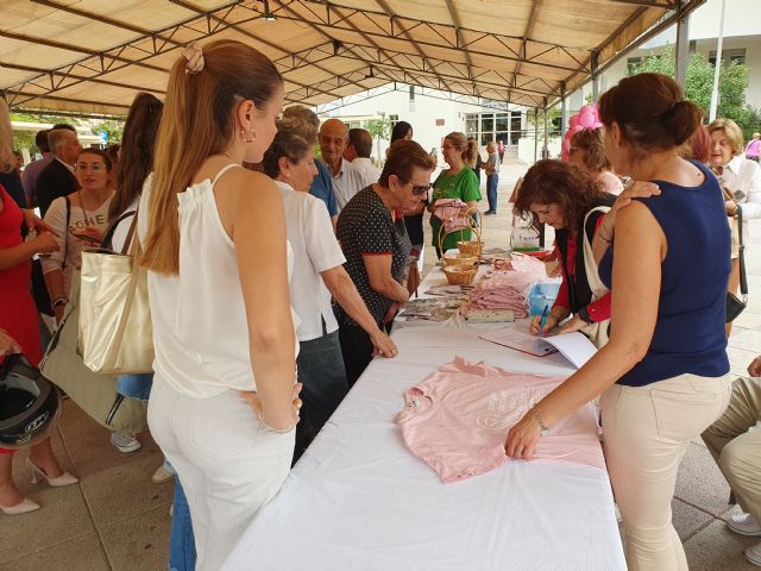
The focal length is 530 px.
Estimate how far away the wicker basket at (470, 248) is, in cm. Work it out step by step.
Edge pixels: (458, 247), (482, 248)
Physical size ≈ 14.3 cm
Apparent size = √((482 − 458)² + (248 − 247)²) = 24 px
Depth = focal length × physical size / apparent size = 530 × 14.3 / 24 = 315.8 cm
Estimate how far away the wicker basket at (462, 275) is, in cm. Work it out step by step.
Edge pixels: (443, 270), (478, 270)
Physical size ≈ 18.4 cm
Apparent size = 478 − 443 = 35 px
Depth = focal length × physical size / apparent size = 530 × 18.4 / 35 = 278.6 cm
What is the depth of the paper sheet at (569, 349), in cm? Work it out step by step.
Edge pixels: (545, 337), (581, 367)
Physical size ≈ 15.7 cm
Apparent size = √((581 − 545)² + (367 − 337)²) = 47 px
Depth = focal length × physical size / apparent size = 530 × 15.7 / 47 = 177.0 cm
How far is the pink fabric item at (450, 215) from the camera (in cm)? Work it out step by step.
Edge pixels: (434, 215), (471, 215)
Physical size ≈ 27.2 cm
Apparent size = 471 − 434 = 37 px
Depth = focal length × physical size / apparent size = 530 × 27.2 / 37 = 389.6 cm
